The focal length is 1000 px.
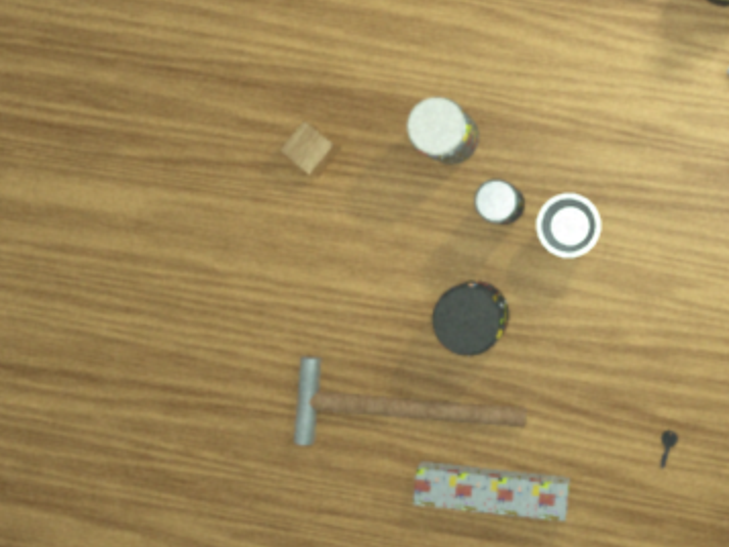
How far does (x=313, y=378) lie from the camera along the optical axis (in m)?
1.331

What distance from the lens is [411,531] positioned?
133.5cm

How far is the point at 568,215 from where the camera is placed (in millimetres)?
1270

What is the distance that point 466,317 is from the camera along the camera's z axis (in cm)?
120.3

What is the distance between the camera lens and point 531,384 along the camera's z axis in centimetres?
129.3

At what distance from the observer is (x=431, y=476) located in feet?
4.223

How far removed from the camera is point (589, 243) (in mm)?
1190

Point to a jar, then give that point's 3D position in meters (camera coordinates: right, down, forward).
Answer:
(470,317), at (0.128, 0.053, 1.202)

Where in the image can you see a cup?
(568, 225)

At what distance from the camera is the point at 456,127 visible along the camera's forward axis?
116.3 centimetres

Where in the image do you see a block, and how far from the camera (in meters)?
(311, 150), 1.295 meters

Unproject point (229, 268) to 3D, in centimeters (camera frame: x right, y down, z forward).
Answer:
(-17.2, -0.8, 137.6)
